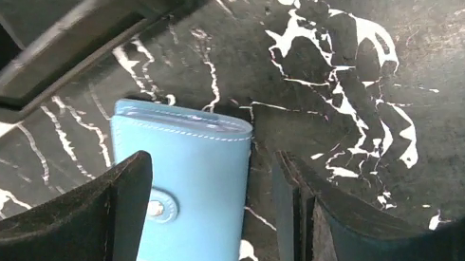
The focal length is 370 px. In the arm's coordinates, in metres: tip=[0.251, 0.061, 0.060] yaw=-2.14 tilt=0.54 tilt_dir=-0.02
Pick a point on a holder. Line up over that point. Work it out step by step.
Holder: at (184, 193)
Spot straight below the gripper: (243, 109)
Error right in the image: about -0.027 m
Error up in the image: about -0.045 m
Image right, in the arm's axes = (cos(yaw), sin(yaw)) = (cos(-2.14), sin(-2.14)) = (-0.539, -0.842)
Image up, in the arm's axes = (-sin(yaw), cos(yaw)) = (0.842, -0.539)
Move = error right * image right + error up * image up = -0.027 * (-0.539, -0.842) + (-0.045) * (0.842, -0.539) = (-0.023, 0.047) m
New position = tip + move = (0.251, 0.061) + (-0.023, 0.047) = (0.228, 0.108) m
Length of the move = sqrt((-0.023)^2 + 0.047^2) = 0.052 m
Lined up before the move (within 0.02 m)? 0.052 >= 0.02, so no
